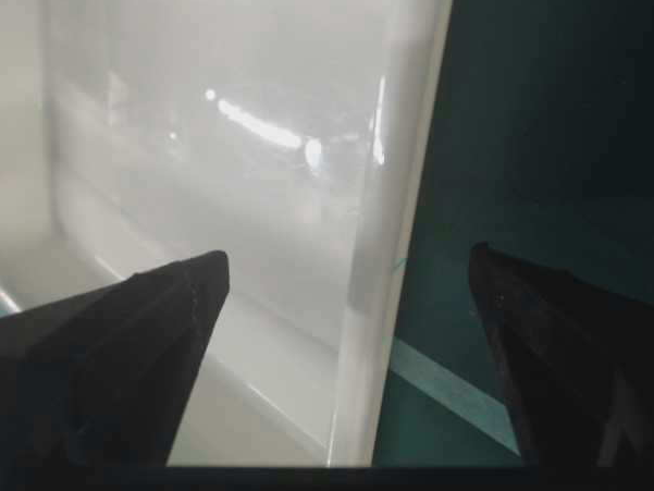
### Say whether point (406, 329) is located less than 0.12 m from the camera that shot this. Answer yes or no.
No.

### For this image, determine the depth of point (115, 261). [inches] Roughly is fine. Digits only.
13

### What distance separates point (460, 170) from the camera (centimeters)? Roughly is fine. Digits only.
17

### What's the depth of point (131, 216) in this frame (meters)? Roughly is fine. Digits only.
0.31

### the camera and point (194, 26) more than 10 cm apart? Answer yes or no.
Yes.

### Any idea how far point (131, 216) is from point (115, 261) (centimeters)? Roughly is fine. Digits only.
3

